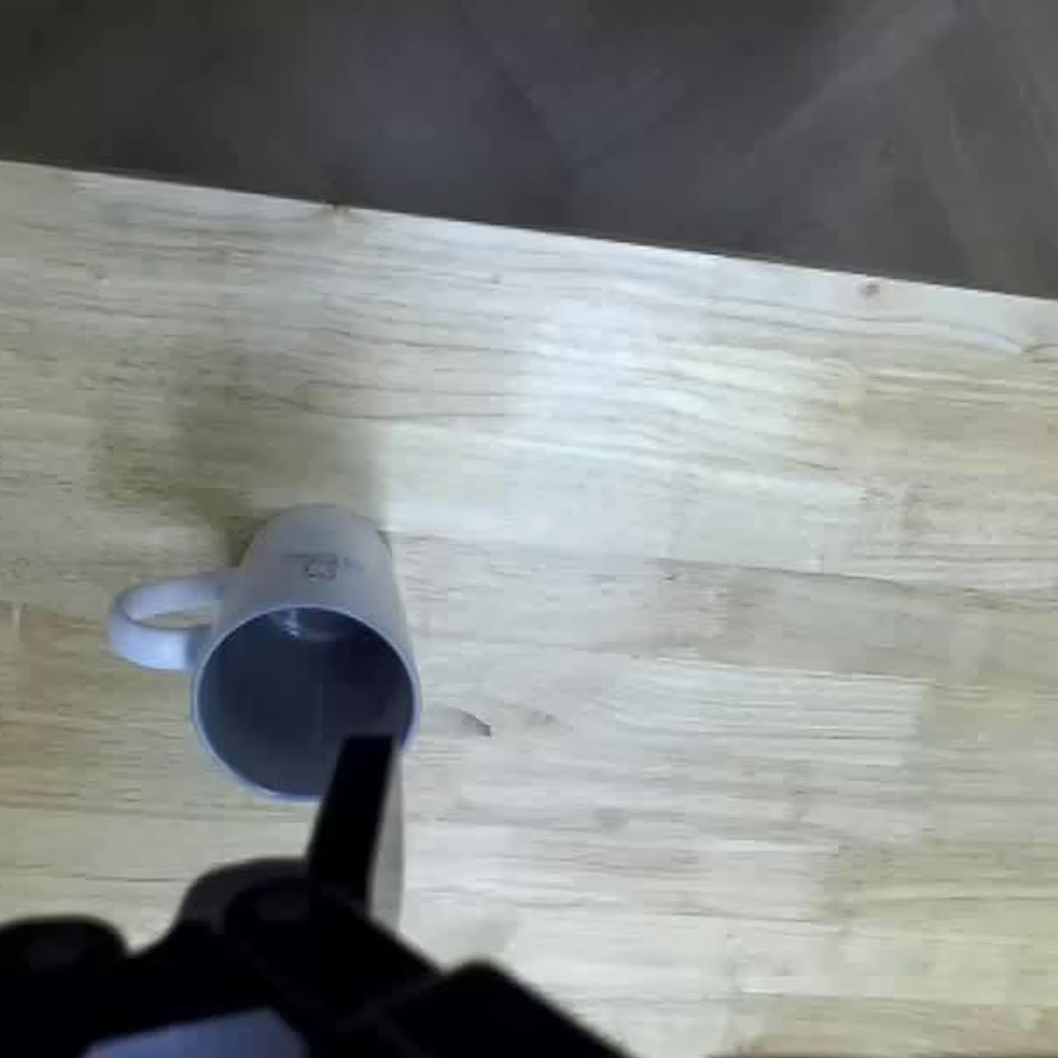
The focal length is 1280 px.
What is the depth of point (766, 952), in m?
0.71
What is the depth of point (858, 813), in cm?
67.6
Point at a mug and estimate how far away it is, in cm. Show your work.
Location: (328, 553)
Opposite edges: (193, 710), (402, 599)
Size in pixels = √((402 - 193)² + (710 - 599)²) = 237 px
Actual size ≈ 8.8 cm
Depth = focal length · actual size / size in pixels = 1280 · 8.8 / 237 = 47.5 cm
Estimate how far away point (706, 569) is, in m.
0.61
